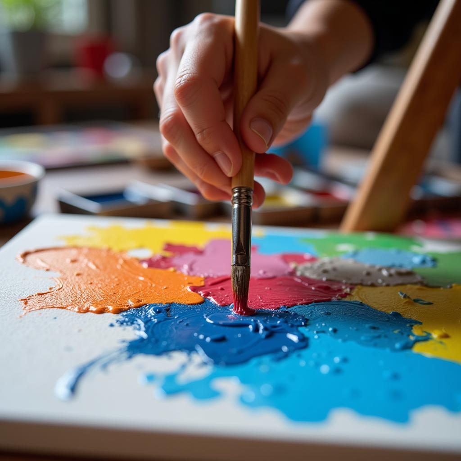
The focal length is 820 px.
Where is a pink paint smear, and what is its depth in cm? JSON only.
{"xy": [222, 261], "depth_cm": 50.3}
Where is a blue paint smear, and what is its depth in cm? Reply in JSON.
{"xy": [199, 336], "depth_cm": 40.5}
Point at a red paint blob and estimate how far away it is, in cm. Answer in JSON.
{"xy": [273, 291], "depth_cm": 46.2}
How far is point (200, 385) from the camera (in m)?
0.369
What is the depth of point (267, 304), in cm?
44.3
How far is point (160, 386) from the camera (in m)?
0.367
